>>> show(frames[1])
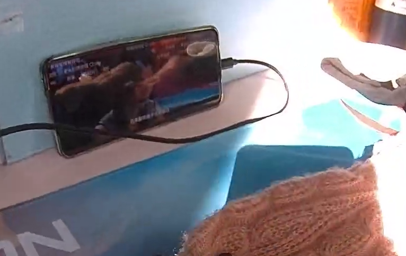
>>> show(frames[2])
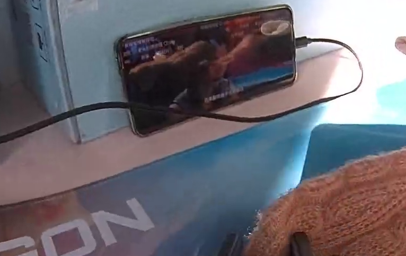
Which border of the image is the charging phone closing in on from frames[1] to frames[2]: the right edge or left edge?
right edge
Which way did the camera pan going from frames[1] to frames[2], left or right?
left
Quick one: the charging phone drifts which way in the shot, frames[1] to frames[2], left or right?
right
